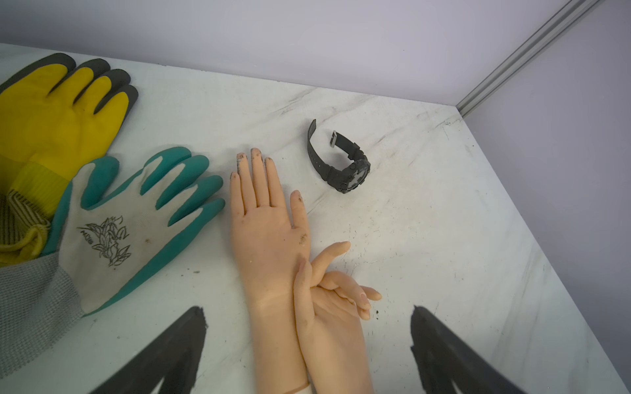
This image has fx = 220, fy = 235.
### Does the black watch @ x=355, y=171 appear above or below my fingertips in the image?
above

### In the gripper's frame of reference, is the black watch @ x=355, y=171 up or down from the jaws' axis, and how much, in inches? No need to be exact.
down 1 in

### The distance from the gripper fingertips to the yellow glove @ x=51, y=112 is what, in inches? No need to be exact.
13 in

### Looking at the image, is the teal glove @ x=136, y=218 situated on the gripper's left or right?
left

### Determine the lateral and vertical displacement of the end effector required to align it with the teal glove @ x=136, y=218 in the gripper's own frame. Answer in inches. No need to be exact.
left 7 in; down 1 in

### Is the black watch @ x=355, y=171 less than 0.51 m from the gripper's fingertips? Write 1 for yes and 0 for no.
1

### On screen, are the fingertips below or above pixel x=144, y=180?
below

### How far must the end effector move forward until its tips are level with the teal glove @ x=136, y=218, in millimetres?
118 mm

